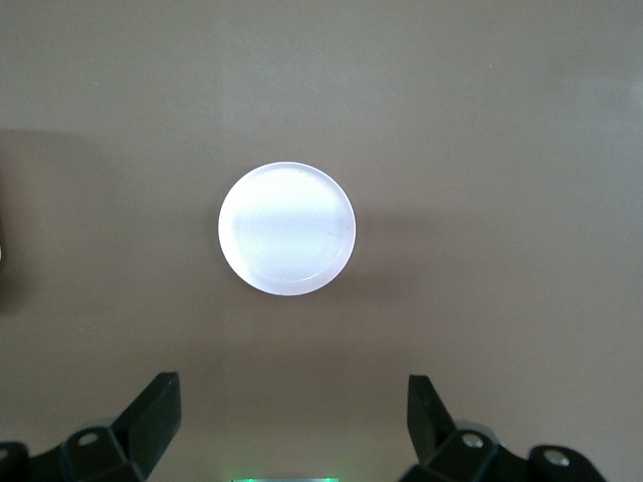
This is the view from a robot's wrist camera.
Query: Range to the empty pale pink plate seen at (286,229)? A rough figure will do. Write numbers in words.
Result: Fifty-four centimetres.
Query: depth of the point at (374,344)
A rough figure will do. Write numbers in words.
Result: Fifty-nine centimetres.
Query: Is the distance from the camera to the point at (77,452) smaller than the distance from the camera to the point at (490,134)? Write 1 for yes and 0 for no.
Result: 1
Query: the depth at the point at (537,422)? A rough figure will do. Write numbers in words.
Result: Sixty-four centimetres.
